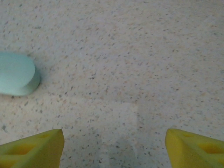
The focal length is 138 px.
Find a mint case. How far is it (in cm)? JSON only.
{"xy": [15, 73], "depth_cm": 12.8}
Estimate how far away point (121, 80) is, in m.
0.17
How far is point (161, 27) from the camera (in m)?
0.22
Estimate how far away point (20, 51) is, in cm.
16.5
